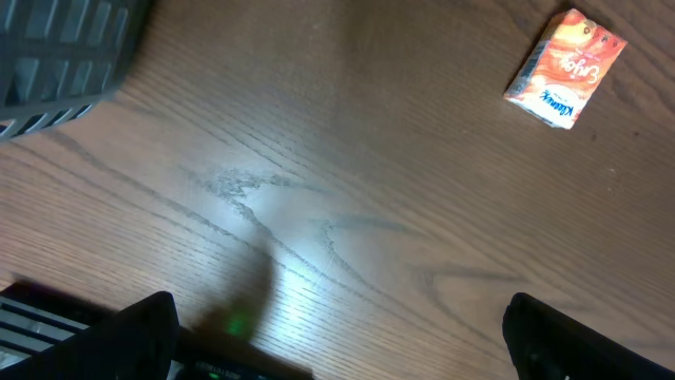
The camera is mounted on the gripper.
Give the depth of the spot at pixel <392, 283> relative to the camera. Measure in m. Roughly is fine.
0.34
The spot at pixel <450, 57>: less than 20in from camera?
Yes.
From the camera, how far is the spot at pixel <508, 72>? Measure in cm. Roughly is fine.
28
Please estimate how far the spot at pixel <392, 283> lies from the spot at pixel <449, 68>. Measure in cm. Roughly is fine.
20
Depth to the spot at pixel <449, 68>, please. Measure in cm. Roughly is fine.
28
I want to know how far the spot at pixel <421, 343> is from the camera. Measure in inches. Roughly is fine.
14
